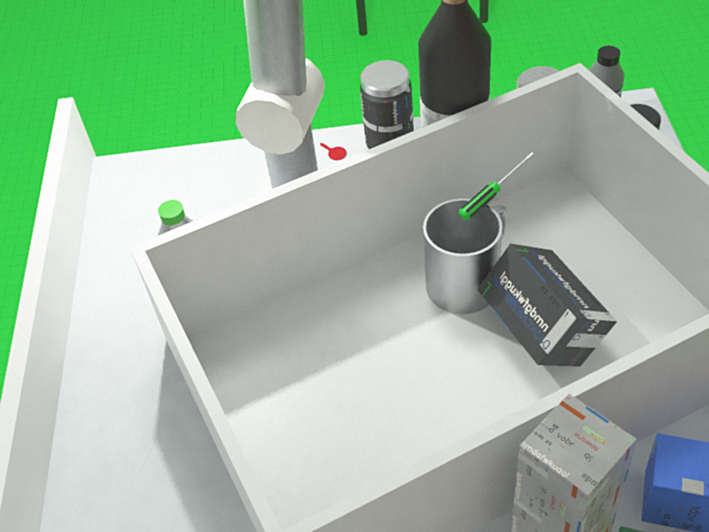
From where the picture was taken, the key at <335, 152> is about 1.348 m away.
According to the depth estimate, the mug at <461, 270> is 1.075 m from the camera.
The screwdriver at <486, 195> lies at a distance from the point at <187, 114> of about 1.803 m.
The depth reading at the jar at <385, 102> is 1.256 m.
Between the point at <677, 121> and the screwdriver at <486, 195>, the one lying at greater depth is the point at <677, 121>.
